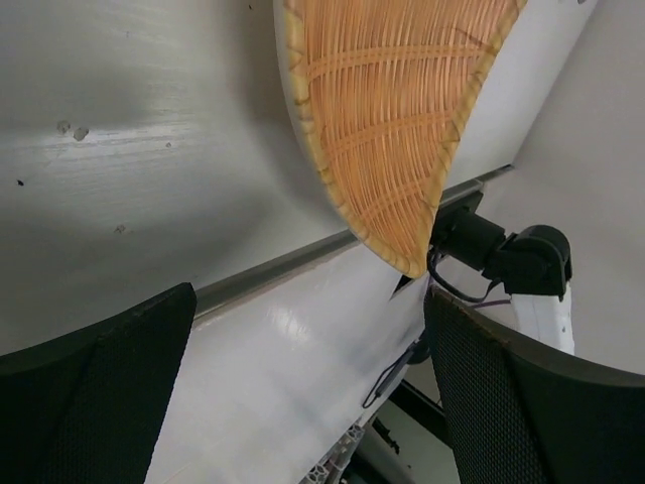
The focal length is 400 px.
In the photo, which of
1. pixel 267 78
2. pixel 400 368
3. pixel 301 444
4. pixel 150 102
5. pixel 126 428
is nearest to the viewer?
pixel 126 428

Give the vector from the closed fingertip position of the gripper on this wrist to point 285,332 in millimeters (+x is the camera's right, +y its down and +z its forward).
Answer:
(-21, 47, 140)

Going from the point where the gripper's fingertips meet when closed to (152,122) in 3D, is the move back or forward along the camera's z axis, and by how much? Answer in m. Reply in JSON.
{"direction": "back", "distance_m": 0.021}

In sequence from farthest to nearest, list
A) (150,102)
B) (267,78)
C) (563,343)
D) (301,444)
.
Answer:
(301,444) > (563,343) > (267,78) > (150,102)

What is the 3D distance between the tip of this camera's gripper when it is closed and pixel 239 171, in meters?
0.062

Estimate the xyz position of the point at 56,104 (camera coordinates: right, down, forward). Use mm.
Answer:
(-71, -38, 104)

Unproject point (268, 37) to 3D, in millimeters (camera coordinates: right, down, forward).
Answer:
(-20, -78, 148)

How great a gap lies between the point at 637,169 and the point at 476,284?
0.332m

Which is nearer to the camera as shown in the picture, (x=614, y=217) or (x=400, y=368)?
(x=614, y=217)

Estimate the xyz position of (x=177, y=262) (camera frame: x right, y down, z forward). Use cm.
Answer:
(-6.3, 0.7, 17.1)

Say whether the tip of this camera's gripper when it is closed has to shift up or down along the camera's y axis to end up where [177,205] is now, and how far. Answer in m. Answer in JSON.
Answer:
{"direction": "up", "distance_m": 0.033}

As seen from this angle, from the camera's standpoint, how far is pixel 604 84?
0.603m

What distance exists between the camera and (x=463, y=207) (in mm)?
502

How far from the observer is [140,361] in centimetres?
10.4

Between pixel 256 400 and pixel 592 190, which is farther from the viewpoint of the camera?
pixel 592 190

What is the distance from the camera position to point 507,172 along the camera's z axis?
2.156 ft

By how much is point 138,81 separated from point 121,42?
11mm

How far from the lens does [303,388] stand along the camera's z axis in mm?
399

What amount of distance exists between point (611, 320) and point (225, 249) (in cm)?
74.5

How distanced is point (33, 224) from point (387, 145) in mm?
174

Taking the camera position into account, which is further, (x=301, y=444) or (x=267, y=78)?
(x=301, y=444)

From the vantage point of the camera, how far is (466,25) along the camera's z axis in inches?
9.04

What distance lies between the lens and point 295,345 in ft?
1.049

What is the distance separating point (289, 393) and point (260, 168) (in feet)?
0.843

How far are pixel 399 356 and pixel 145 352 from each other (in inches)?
28.74

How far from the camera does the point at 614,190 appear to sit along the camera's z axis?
630 millimetres

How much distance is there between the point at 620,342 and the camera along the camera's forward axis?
0.680 meters
